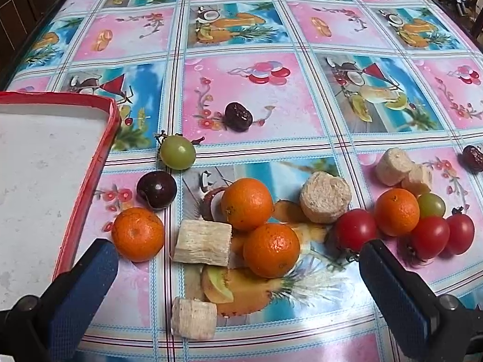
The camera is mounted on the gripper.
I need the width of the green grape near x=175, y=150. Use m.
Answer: To fit around the green grape near x=175, y=150, the fingers should spread 0.028 m.
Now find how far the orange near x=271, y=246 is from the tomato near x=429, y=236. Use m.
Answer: Straight-line distance, the tomato near x=429, y=236 to the orange near x=271, y=246: 0.115 m.
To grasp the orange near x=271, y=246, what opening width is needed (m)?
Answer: For the orange near x=271, y=246, the width is 0.034 m.
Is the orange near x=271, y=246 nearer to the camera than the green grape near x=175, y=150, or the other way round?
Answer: Weighing the green grape near x=175, y=150 against the orange near x=271, y=246 for camera distance, the nearer is the orange.
